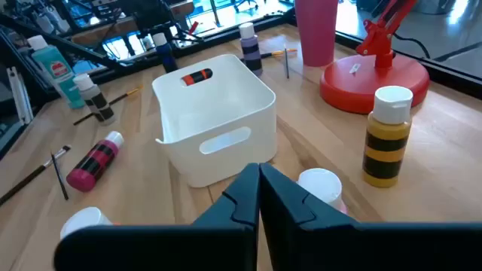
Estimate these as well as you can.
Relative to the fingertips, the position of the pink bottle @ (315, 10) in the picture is higher.
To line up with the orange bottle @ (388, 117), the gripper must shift right.
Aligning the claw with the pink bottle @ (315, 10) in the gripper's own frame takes 0.12 meters to the right and 0.10 meters up.
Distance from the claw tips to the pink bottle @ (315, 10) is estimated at 0.40 meters.
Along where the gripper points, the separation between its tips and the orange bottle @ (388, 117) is 0.09 meters.
